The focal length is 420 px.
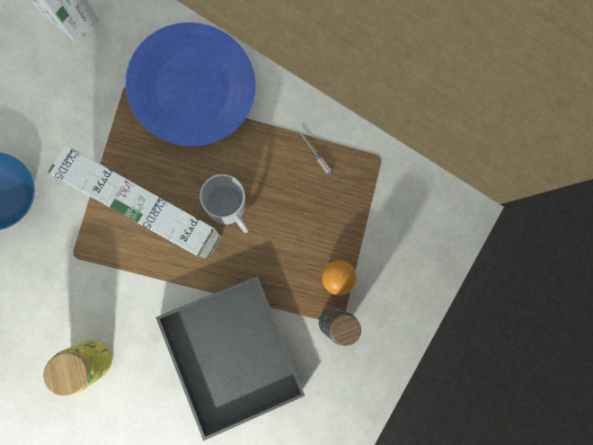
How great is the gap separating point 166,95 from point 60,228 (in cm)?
35.0

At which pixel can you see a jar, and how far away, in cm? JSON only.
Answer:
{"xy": [340, 326], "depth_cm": 74.5}

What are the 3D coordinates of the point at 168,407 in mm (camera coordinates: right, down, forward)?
(-257, 372, 822)

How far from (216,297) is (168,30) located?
569mm

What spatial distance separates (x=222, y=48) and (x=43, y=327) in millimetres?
680

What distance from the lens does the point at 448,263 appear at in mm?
920

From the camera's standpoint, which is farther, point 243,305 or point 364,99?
point 364,99

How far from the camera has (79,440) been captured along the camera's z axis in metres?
0.80

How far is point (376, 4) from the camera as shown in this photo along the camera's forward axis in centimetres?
199.8

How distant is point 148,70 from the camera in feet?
2.91

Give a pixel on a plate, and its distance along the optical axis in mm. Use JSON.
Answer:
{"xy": [190, 84], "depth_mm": 900}

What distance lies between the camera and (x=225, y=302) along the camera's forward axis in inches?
33.63

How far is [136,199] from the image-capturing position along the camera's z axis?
67.4 centimetres

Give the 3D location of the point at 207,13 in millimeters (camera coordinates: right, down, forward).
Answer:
(-396, -931, 1905)

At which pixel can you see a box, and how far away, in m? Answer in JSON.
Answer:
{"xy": [135, 202], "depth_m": 0.673}

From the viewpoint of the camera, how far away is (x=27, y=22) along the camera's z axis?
885 mm

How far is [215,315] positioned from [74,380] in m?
0.27

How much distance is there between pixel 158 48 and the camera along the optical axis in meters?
0.89

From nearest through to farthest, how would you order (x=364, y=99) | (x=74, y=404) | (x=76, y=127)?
(x=74, y=404) < (x=76, y=127) < (x=364, y=99)
